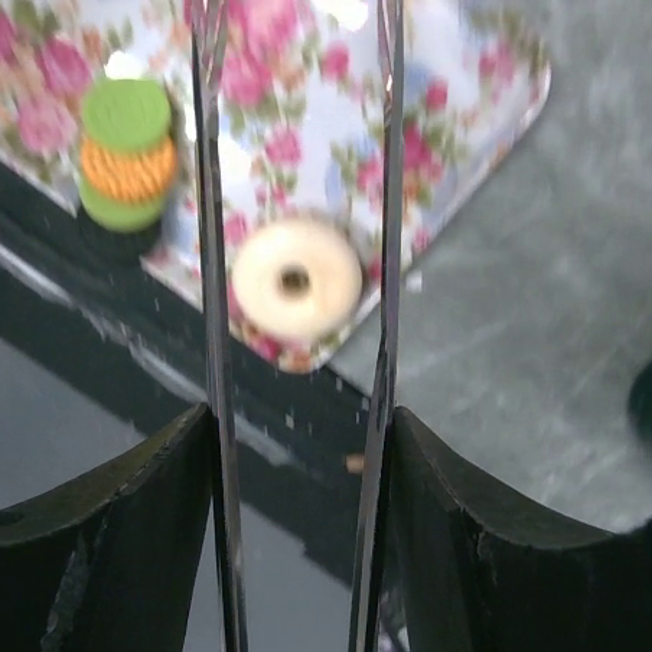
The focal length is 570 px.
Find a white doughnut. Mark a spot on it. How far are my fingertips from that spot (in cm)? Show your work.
Where the fingertips would meet: at (300, 414), depth ≈ 14.9 cm
White doughnut: at (296, 270), depth ≈ 29.7 cm
Ahead = object depth − fingertip depth = 29.7 − 14.9 = 14.8 cm
Right of the fingertips ≈ -0.8 cm
Down from the fingertips ≈ -5.7 cm
Straight-line distance = √(ahead² + right² + down²) = √(14.8² + (-0.8)² + (-5.7)²) = 15.9 cm
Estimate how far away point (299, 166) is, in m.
0.307
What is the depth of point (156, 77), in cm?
29.9
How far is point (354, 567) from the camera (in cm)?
40.0
